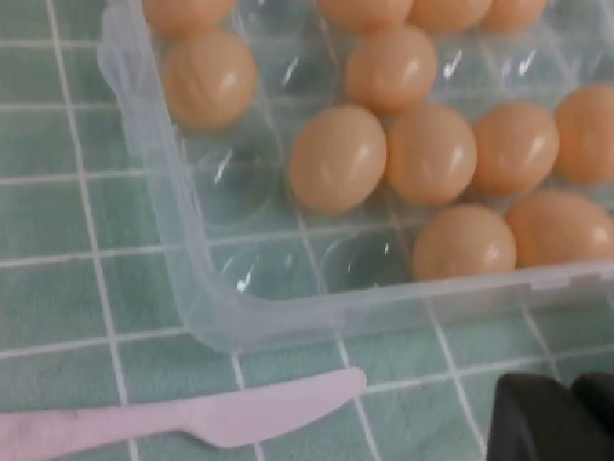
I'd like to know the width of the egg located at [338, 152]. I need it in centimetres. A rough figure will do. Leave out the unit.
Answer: 4
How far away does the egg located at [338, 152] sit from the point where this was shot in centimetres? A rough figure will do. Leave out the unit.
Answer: 37
